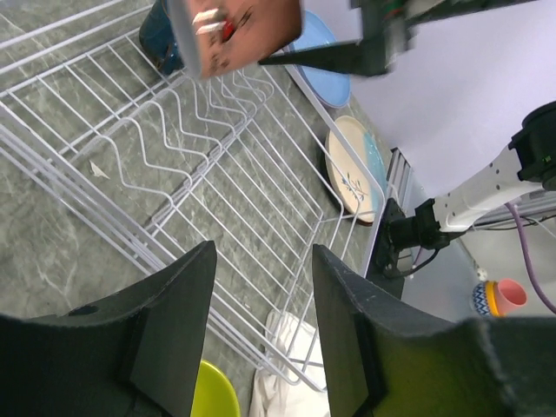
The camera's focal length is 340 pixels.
| the surface at (329, 215) range from camera | 0.604 m |
| estimated 3D distance, the surface at (119, 339) to the surface at (471, 281) | 1.159 m |
| estimated 3D distance, the surface at (208, 290) to the surface at (271, 62) | 0.199 m |
| depth to the surface at (471, 281) | 1.022 m |
| true distance the surface at (275, 305) to the surface at (329, 215) | 0.211 m |
| far object the surface at (275, 305) vs the surface at (271, 62) | The surface at (275, 305) |
| sensor-to-surface at (493, 340) distance | 0.032 m |
